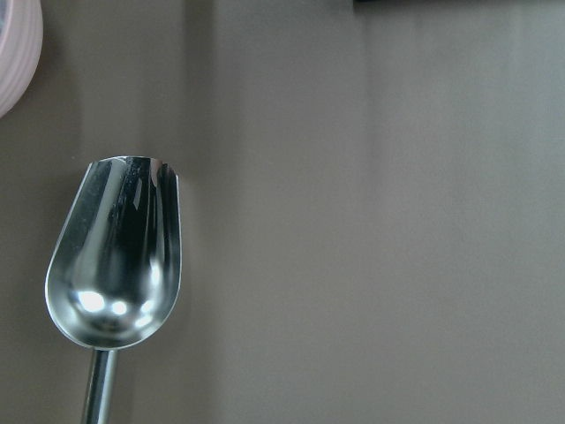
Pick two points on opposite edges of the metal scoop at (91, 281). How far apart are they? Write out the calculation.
Physical span ≈ 9.6 cm
Edge pixels: (48, 267), (171, 308)
Span in the image = √((171 - 48)² + (308 - 267)²) = 130 px
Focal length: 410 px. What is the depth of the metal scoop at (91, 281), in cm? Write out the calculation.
Distance = focal length × physical span / span in the image = 410 × 9.6 / 130 = 30.3 cm
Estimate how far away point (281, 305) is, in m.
0.34
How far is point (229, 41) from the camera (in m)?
0.34
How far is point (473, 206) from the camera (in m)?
0.34
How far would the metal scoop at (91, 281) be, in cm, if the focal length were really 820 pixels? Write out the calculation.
Distance = focal length × physical span / span in the image = 820 × 9.6 / 130 = 60.6 cm
